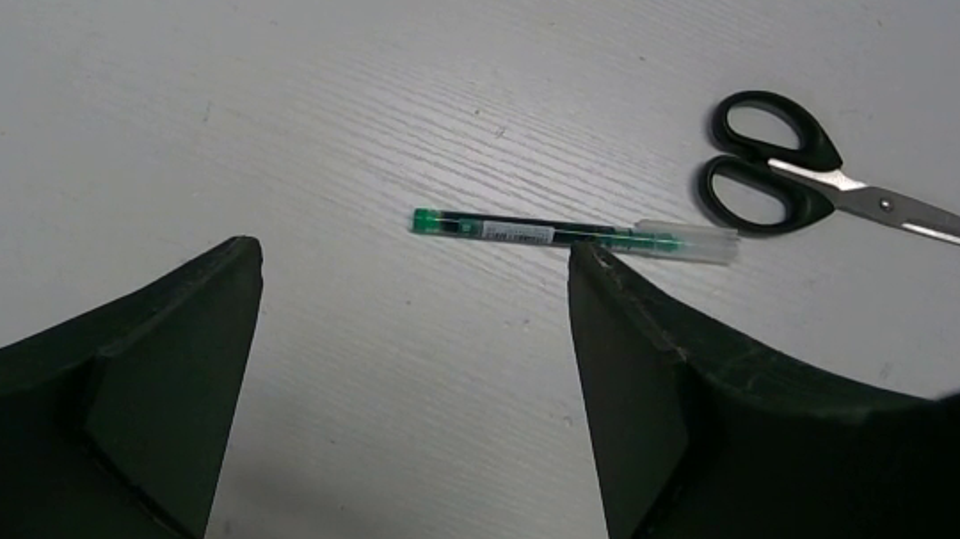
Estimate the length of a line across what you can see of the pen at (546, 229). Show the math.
Physical size ≈ 14.0 cm
Opposite edges: (413, 217), (734, 247)
Size in the image = √((734 − 413)² + (247 − 217)²) = 322 px
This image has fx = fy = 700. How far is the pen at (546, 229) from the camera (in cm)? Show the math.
Depth = focal length × physical size / size in the image = 700 × 14.0 / 322 = 30.4 cm
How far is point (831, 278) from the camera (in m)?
0.31
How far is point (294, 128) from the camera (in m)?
0.30
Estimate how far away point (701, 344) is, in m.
0.09
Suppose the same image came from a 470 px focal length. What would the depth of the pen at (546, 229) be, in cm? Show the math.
Depth = focal length × physical size / size in the image = 470 × 14.0 / 322 = 20.4 cm
